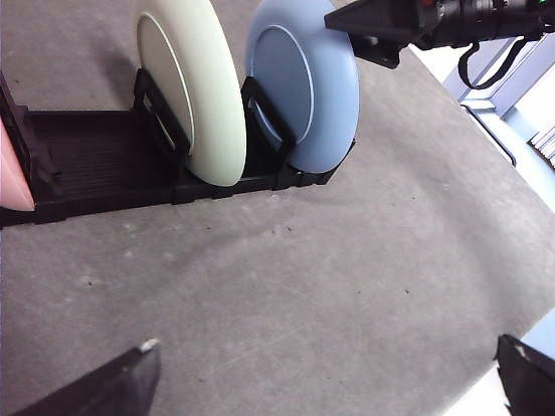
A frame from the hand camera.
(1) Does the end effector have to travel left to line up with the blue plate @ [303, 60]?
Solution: Yes.
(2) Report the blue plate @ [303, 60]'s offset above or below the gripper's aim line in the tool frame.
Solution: Up: 8 centimeters.
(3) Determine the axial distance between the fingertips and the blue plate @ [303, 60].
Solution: About 37 centimeters.
